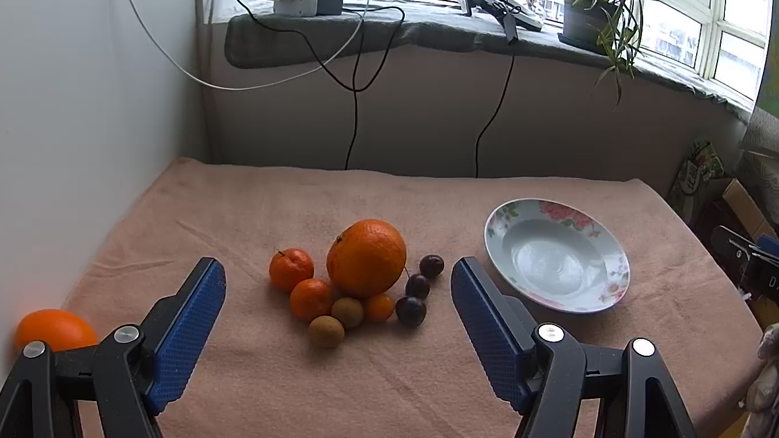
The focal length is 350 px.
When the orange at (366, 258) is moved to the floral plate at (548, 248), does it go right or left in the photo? right
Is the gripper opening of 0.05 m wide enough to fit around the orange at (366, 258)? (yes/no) no
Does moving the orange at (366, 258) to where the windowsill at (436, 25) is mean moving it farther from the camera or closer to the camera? farther
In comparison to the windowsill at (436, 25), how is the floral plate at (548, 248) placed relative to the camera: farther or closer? closer
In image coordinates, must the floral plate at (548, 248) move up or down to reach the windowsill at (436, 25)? up
